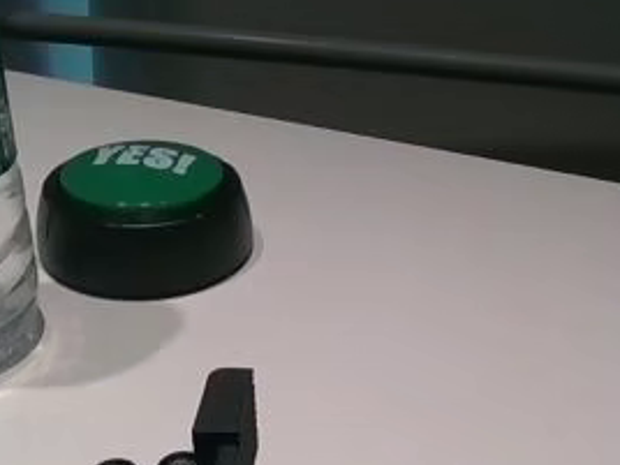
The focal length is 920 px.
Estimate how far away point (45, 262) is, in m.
0.346
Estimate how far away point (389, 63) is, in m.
0.758
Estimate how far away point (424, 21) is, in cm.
83.6
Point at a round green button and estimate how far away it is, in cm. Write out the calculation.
Location: (116, 176)
Opposite edges: (61, 175), (223, 175)
Size in the image = 223 − 61 = 162 px
Real size ≈ 6.0 cm
Depth = focal length × real size / size in the image = 920 × 6.0 / 162 = 34.1 cm
